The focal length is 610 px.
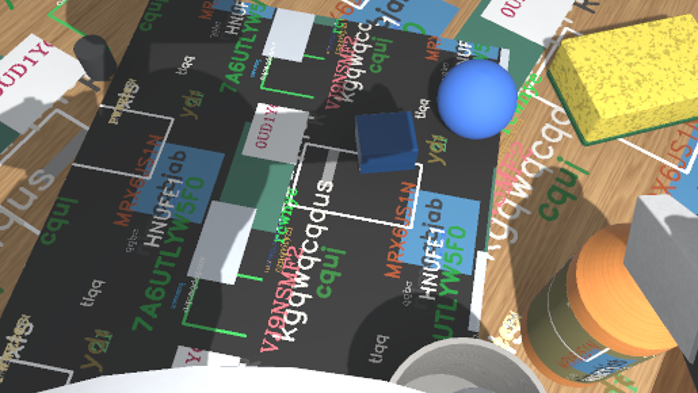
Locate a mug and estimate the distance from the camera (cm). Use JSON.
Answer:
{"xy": [485, 371], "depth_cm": 33.4}

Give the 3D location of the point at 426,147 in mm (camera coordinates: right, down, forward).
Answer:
(56, -36, 446)

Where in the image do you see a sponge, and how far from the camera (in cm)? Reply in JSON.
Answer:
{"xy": [639, 79], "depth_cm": 42.7}

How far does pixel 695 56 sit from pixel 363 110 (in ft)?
0.81

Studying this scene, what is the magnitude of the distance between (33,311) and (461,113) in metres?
0.30

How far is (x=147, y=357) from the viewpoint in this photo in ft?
1.24

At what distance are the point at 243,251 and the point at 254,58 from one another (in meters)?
0.16

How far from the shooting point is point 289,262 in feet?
1.33

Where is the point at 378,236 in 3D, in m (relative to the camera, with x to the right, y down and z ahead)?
(0.020, 0.027, 0.414)

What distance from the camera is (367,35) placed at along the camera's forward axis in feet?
1.61

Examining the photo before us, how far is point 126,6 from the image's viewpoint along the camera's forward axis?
1.648ft

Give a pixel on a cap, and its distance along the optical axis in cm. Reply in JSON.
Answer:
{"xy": [95, 57], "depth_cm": 44.8}

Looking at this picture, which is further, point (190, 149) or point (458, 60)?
point (458, 60)

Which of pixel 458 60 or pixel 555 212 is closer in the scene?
pixel 555 212

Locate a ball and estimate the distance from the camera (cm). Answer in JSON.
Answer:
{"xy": [477, 99], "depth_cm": 40.4}

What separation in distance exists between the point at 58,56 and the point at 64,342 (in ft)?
0.73

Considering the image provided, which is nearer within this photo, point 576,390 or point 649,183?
point 576,390

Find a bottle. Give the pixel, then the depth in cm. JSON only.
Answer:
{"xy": [592, 316], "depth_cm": 28.4}

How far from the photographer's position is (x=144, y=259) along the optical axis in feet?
1.33

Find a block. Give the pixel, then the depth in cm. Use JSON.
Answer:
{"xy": [385, 142], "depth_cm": 41.5}

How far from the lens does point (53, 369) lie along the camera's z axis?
374 millimetres

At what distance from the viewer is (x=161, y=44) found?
0.48 metres

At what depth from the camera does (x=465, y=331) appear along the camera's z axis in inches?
15.18
